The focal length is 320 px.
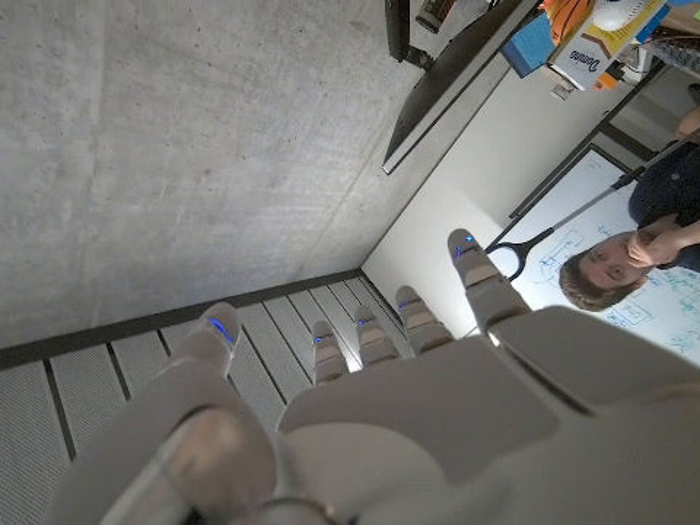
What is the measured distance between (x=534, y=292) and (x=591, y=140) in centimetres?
68.7

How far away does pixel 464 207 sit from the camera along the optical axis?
2189 millimetres

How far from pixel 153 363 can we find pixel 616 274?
1.713 m

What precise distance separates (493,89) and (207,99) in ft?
5.779

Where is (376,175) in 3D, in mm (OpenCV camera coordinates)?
(140, -444, 1869)

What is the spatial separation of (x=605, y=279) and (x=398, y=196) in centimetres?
128.7

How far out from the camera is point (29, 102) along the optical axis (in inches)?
25.38

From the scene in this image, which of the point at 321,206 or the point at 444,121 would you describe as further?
the point at 444,121

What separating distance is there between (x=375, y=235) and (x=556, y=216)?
1116mm

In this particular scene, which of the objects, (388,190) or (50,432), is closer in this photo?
(50,432)

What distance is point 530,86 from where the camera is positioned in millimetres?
1947

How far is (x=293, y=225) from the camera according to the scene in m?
1.665

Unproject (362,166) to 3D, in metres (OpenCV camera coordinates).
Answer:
(0.054, -0.450, 1.711)

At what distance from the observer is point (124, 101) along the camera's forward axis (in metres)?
0.771

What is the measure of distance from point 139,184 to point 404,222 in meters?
1.837

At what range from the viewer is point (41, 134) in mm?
694

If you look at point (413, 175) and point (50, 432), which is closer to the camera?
point (50, 432)

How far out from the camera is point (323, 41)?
3.458 feet

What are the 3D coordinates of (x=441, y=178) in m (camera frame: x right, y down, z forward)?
(0.595, -0.511, 2.278)

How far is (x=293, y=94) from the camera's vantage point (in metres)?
1.114

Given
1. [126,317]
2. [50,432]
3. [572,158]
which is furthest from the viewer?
[572,158]

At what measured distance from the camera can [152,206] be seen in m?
1.023

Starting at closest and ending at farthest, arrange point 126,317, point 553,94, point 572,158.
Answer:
point 126,317 < point 572,158 < point 553,94
